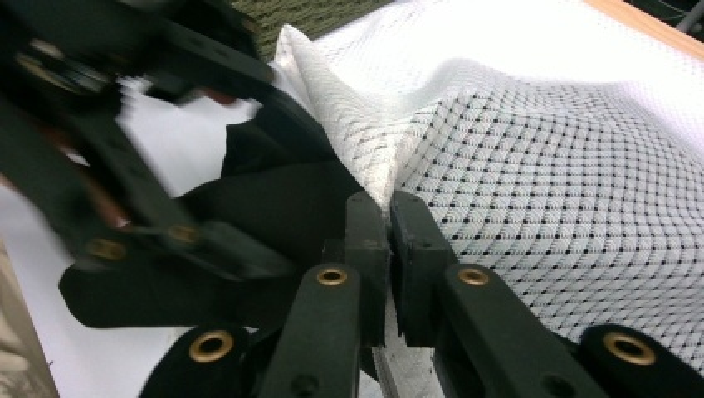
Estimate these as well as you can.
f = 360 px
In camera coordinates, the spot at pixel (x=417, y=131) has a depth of 13.9 cm.
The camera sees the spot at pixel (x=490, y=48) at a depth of 31.1 cm.
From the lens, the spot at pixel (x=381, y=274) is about 7.9 cm away.
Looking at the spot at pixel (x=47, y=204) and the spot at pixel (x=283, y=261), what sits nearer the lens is the spot at pixel (x=47, y=204).
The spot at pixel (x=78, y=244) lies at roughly 9.6 cm from the camera.
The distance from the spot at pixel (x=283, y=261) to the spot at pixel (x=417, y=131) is 7.8 cm.
